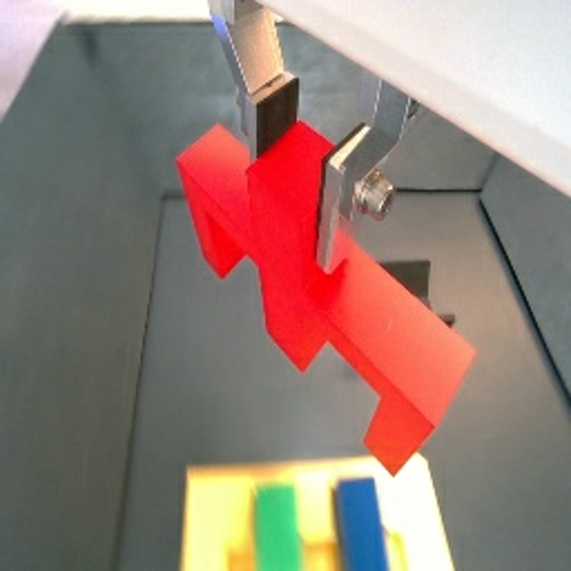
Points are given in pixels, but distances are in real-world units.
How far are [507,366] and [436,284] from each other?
123 mm

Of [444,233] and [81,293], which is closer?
[81,293]

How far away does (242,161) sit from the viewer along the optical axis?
0.651ft

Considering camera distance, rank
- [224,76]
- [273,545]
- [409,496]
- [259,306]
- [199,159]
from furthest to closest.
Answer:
1. [224,76]
2. [259,306]
3. [409,496]
4. [273,545]
5. [199,159]

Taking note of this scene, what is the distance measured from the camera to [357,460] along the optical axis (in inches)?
15.53

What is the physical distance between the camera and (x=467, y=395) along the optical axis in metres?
0.437

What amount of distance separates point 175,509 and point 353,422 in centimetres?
21.1

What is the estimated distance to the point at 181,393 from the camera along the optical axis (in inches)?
16.62

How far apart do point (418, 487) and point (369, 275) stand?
243 mm

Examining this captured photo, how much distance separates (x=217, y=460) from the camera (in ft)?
1.273

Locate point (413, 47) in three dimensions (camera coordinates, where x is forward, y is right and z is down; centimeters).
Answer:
(6.6, 2.6, -3.5)

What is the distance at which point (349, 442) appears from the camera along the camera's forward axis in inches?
15.89

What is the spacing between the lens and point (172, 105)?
559 mm

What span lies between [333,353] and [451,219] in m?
0.294

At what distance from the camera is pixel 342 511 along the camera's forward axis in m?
0.295

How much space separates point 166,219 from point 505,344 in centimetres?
51.5

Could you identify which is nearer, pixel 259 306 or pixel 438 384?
pixel 438 384

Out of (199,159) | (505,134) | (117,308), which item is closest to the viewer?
(505,134)

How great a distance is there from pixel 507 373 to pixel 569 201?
21.1cm

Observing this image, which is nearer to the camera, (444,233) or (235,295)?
(235,295)

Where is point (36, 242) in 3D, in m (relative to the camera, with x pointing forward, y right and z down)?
(0.373, -0.261, -0.037)

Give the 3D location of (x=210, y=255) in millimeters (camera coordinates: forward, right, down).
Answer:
(245, -48, -17)

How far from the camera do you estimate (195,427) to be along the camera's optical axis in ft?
1.326
